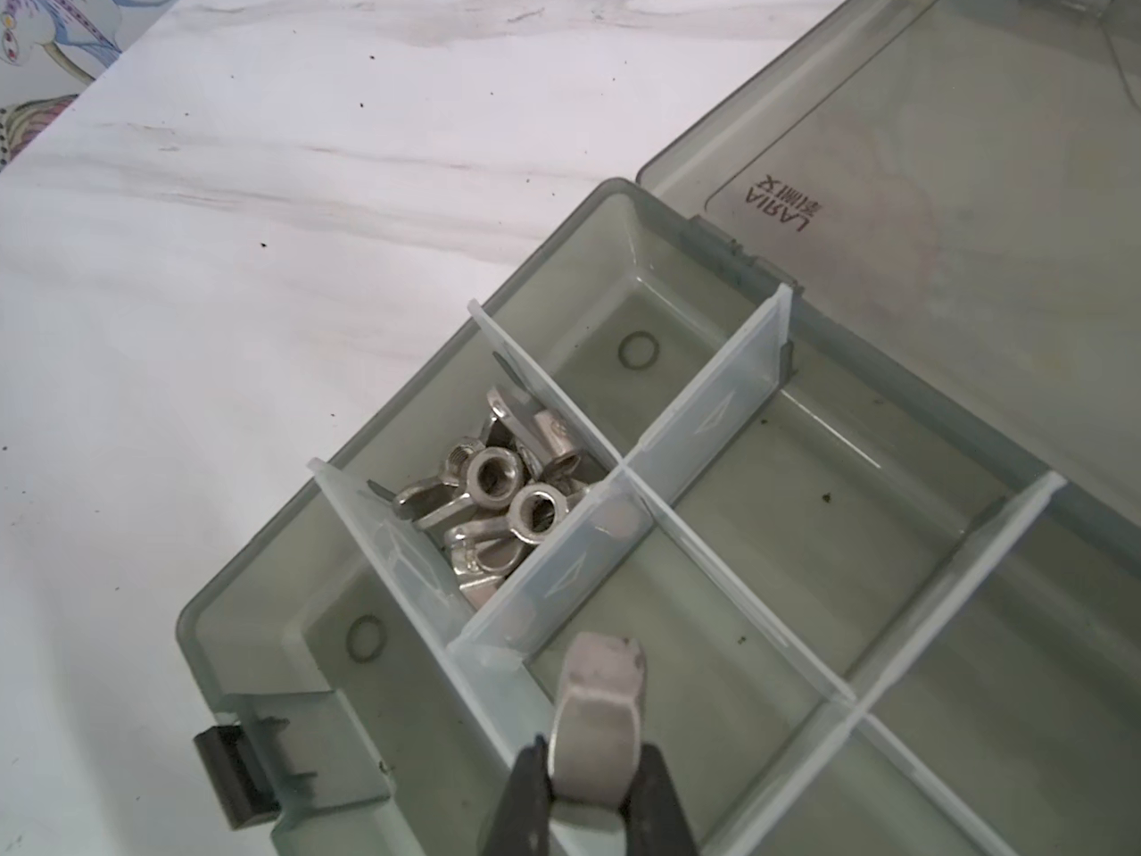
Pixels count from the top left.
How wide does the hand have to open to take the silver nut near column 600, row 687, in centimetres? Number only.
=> 1.2
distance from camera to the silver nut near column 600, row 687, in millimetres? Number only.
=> 84
